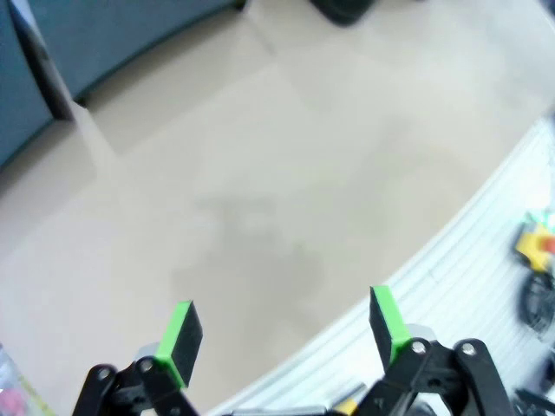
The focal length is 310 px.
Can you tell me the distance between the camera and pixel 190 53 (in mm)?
328

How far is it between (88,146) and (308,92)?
0.264 metres

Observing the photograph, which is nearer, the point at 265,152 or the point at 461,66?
the point at 265,152

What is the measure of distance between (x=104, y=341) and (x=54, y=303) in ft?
0.259

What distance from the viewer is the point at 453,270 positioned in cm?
52.3

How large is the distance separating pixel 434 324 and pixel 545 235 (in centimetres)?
30.3

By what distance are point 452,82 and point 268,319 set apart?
400mm

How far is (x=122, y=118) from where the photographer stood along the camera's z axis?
0.318m

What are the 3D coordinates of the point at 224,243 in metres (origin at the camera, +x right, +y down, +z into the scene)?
(-0.058, 0.033, 0.333)

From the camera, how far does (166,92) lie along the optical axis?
1.065 feet

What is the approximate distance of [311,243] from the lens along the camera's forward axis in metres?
0.346

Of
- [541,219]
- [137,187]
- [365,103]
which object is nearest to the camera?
[137,187]

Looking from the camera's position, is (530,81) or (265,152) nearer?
(265,152)

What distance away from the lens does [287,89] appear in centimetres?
34.2

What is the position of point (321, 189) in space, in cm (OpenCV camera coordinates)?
(4.7, -2.7, 34.8)

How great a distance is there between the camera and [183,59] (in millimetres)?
327

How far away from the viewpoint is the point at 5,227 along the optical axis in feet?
0.964

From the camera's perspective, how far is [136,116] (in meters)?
0.320

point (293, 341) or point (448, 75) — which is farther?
point (448, 75)

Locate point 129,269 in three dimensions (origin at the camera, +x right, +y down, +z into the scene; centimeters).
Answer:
(-16.5, 6.3, 31.9)

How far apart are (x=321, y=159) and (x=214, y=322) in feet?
0.717

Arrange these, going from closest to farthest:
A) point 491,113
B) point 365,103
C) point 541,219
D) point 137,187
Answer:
point 137,187
point 365,103
point 491,113
point 541,219

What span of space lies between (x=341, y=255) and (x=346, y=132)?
14.2cm
